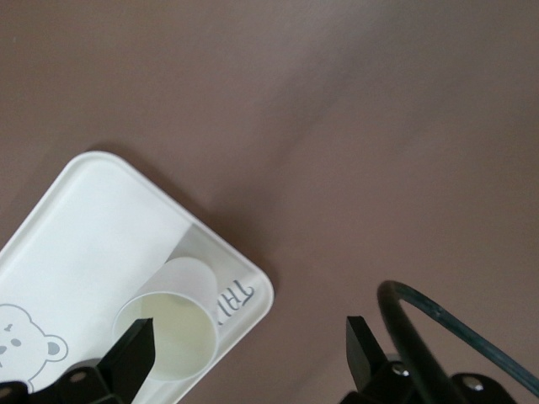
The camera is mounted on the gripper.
The tray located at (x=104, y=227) is the target. How far do I shift sideways and vertically to align? left: 139 mm and up: 22 mm
Tell me how far into the scene the tray sits, measured from the camera. approx. 293 mm
